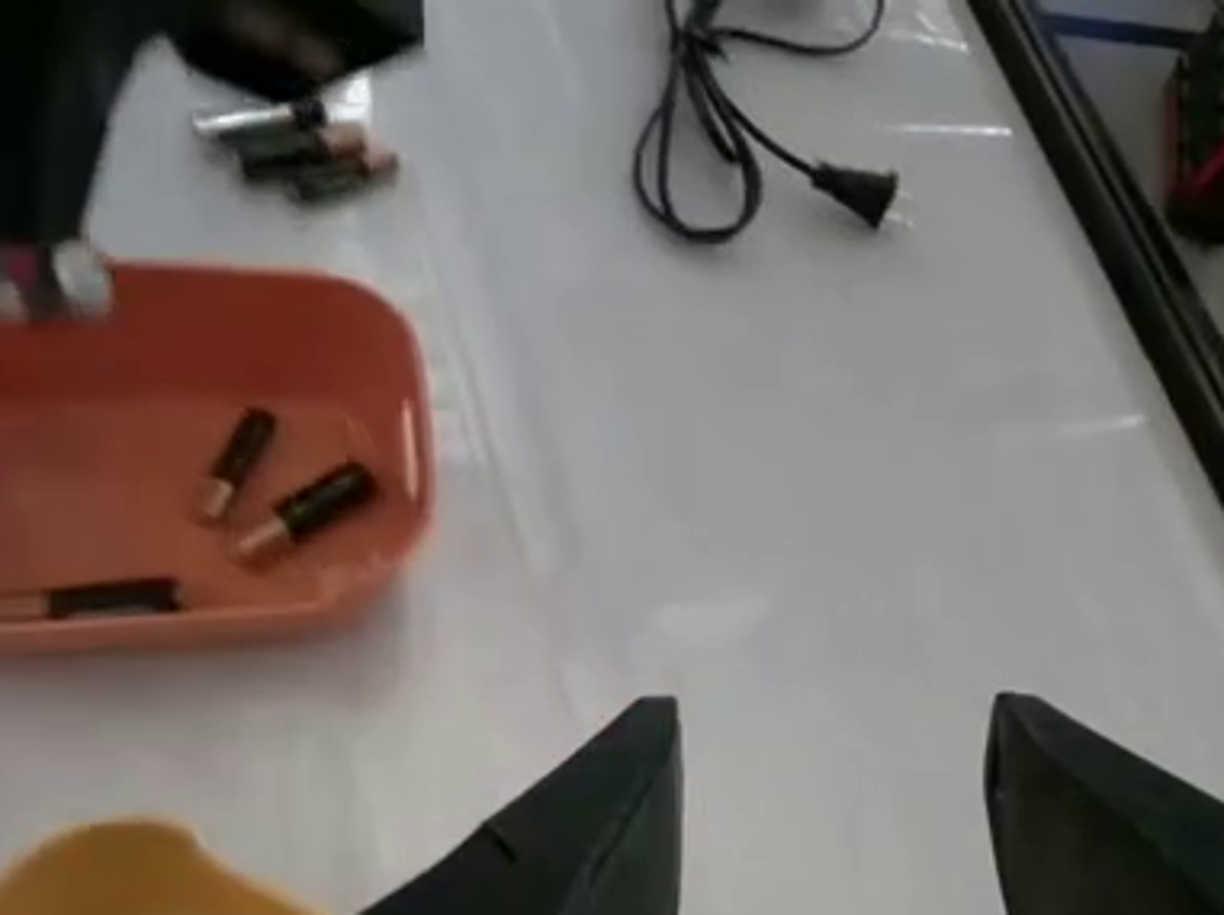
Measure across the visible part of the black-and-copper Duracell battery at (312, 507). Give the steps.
Physical size ≈ 4.7 cm
Edges: (236, 554), (371, 473)
Apparent size = √((371 − 236)² + (554 − 473)²) = 157 px
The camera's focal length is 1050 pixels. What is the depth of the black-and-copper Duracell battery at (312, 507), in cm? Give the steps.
Distance = focal length × physical size / apparent size = 1050 × 4.7 / 157 = 31.4 cm
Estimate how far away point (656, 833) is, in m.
0.086
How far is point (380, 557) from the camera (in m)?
0.334
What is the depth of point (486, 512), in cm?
36.2
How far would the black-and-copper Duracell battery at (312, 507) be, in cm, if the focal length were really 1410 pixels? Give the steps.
Distance = focal length × physical size / apparent size = 1410 × 4.7 / 157 = 42.2 cm
